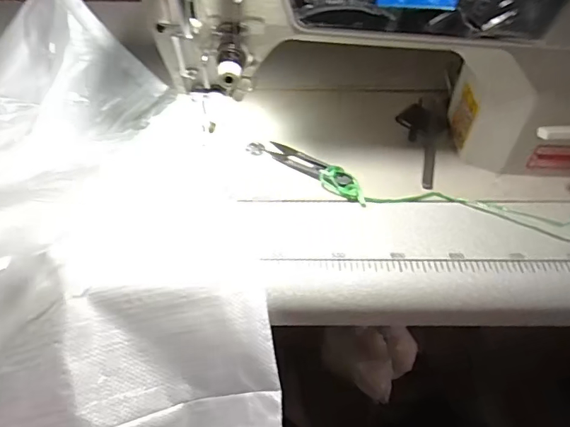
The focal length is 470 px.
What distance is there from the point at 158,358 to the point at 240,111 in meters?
0.273

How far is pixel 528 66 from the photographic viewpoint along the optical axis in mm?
430

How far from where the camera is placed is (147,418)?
0.358 meters

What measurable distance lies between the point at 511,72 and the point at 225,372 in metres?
0.343

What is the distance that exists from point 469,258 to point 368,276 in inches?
3.45

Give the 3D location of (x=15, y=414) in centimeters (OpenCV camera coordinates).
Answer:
(-20.2, 15.1, 35.2)

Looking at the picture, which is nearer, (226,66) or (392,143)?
(226,66)

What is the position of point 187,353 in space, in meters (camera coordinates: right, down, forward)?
(-0.078, 0.111, 0.373)

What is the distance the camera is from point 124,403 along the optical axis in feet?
1.160

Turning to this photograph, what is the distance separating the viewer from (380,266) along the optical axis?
38.5 centimetres

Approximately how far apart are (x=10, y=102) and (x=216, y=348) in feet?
0.914

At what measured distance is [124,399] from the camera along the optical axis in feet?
1.164

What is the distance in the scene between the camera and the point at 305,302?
37.2cm

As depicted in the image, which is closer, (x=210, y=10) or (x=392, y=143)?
(x=210, y=10)

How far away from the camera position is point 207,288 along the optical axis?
369mm

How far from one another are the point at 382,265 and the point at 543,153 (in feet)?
0.627

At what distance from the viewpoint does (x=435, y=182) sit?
0.448m

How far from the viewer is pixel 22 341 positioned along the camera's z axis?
359mm

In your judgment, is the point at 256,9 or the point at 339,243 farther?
the point at 339,243

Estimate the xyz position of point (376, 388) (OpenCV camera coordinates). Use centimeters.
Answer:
(10.0, 19.1, 51.1)

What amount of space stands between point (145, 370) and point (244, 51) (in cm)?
26.3

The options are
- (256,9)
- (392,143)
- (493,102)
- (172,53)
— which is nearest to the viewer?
(256,9)

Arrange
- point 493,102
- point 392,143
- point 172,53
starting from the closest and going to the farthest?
point 172,53 → point 493,102 → point 392,143
